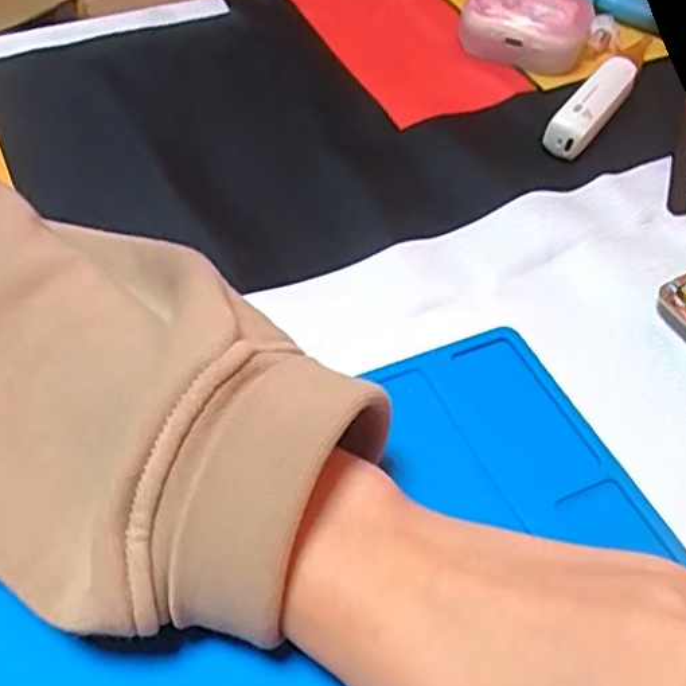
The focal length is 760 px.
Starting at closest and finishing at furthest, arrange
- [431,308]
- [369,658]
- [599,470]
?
[369,658] → [599,470] → [431,308]

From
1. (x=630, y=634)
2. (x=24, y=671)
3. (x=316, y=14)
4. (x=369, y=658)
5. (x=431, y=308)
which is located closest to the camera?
(x=630, y=634)

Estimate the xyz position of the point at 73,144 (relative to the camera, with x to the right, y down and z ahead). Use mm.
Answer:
(-122, -89, 345)

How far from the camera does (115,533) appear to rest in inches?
7.10

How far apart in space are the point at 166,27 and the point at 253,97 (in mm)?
84

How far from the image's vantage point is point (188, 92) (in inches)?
14.63

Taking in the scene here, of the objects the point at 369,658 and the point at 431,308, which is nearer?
the point at 369,658

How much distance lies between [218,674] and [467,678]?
2.96 inches

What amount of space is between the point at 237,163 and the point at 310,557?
204 millimetres

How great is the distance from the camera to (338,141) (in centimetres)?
35.8

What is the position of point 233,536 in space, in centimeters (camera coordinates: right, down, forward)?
(-2.6, 4.5, 17.7)

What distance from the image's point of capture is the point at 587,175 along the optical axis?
13.82 inches

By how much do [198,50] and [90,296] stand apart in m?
0.235

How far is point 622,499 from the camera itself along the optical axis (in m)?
0.246

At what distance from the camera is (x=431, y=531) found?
19.4 centimetres

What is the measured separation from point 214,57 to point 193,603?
303 mm

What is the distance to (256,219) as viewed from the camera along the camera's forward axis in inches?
12.33

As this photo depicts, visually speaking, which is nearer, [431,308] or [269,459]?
[269,459]

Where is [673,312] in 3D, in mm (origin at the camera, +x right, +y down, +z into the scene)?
(125, -11, 292)

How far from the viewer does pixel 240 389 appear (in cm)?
19.4

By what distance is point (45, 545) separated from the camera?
0.610 ft

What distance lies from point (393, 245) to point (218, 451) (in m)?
0.150

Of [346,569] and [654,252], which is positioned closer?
[346,569]
